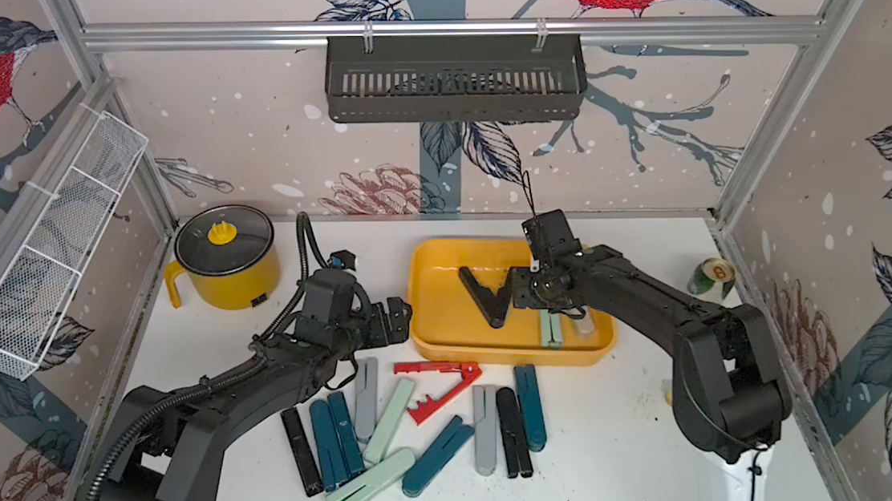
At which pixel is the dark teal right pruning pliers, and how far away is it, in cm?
(528, 391), 95.1 cm
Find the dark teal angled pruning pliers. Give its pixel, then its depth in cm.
(456, 432), 91.0 cm
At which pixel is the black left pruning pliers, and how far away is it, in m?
(297, 434), 0.900 m
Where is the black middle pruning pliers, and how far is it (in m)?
(516, 454), 0.887 m
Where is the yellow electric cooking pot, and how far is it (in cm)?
(226, 252), 103.2 cm
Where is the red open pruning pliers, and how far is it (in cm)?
(428, 409), 93.9 cm
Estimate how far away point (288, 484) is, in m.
0.879
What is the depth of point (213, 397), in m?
0.530
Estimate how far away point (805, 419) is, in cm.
98.6
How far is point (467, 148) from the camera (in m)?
1.164
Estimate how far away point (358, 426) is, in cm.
90.8
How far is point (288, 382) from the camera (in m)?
0.633
